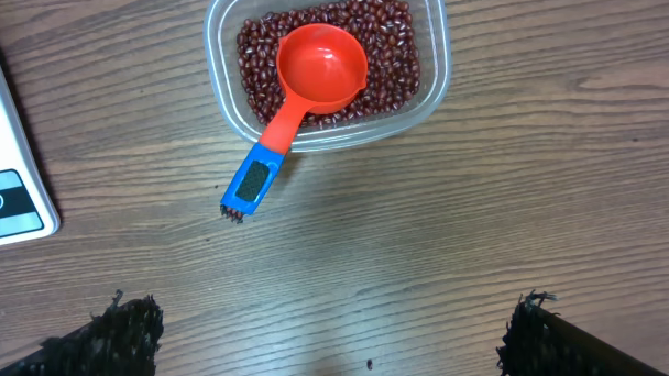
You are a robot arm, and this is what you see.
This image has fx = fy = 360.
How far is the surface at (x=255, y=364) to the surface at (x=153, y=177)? 20.6 centimeters
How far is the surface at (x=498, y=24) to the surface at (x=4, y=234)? 46.2 centimeters
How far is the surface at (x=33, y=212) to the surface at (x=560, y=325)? 38.0 centimeters
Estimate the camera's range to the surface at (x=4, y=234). Looks like 30.8 centimeters.
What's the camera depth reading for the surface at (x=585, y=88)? About 31.4 centimeters.
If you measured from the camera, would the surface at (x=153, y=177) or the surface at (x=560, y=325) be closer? It's the surface at (x=560, y=325).
